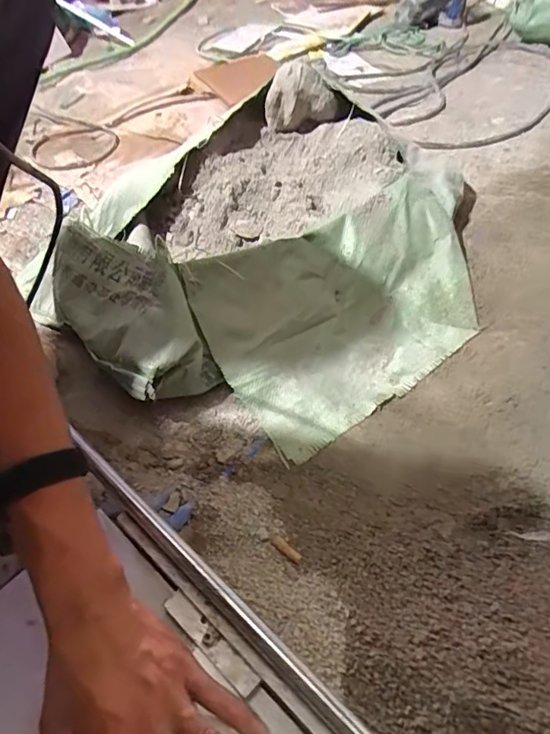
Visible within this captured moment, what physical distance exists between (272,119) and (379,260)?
0.33m

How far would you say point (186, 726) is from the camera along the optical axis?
321mm

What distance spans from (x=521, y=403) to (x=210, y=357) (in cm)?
35.6

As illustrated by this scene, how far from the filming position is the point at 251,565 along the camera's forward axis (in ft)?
1.52

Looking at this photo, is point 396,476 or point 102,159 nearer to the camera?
point 396,476

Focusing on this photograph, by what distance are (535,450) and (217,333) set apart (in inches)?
14.54

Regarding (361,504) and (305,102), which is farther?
(305,102)

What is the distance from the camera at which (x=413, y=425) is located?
573 millimetres

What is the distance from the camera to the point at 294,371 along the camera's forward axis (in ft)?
1.98

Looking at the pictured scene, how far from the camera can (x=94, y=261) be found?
23.55 inches

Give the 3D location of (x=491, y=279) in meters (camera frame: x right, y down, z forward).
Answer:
(0.302, -0.123, 0.721)

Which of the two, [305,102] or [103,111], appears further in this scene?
[103,111]

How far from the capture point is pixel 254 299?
2.006ft

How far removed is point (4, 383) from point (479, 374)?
506mm

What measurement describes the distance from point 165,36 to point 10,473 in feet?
5.32

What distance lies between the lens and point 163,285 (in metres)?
0.57

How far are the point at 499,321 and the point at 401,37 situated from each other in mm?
1123

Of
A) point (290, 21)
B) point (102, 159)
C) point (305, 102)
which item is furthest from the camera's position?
point (290, 21)

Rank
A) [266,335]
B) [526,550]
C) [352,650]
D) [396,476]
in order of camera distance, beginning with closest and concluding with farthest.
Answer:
1. [352,650]
2. [526,550]
3. [396,476]
4. [266,335]

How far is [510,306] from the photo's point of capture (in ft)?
2.27

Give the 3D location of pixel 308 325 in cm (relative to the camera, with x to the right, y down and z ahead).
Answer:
(4.1, -5.0, 62.8)

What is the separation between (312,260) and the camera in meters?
0.67

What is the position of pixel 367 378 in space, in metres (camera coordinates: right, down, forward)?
(0.109, 0.013, 0.607)
